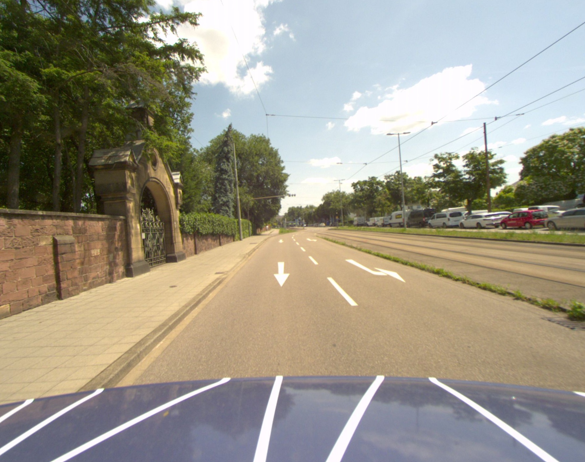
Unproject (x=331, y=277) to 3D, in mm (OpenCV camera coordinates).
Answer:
(1112, 1381, 8973)

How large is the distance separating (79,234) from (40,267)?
1384 millimetres

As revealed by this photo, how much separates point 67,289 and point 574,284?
11.2 meters

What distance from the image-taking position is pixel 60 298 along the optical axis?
627 cm

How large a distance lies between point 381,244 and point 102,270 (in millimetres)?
15812

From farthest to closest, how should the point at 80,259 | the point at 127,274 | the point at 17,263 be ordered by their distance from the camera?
the point at 127,274, the point at 80,259, the point at 17,263

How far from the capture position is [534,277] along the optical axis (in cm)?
765

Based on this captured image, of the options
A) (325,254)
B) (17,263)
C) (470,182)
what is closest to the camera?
(17,263)

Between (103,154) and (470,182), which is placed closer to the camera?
(103,154)

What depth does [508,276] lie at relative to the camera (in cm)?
793

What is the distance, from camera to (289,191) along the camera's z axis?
50.9 m

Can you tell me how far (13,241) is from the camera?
5335 mm

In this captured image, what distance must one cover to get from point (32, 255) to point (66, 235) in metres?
1.02

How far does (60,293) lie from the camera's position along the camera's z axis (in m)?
6.28

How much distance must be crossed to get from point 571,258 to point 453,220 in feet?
87.1

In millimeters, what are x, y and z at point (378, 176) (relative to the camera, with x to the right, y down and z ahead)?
(20704, -13398, 73754)

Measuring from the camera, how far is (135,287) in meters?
8.23

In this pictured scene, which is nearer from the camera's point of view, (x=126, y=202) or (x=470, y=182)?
(x=126, y=202)

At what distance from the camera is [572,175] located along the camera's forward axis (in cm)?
4507

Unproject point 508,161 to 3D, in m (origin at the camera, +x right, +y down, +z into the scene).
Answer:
(22.26, -7.20, 31.97)

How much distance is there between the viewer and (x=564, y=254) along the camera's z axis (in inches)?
423

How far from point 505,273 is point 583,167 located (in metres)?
51.1

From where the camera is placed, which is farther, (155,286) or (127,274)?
(127,274)
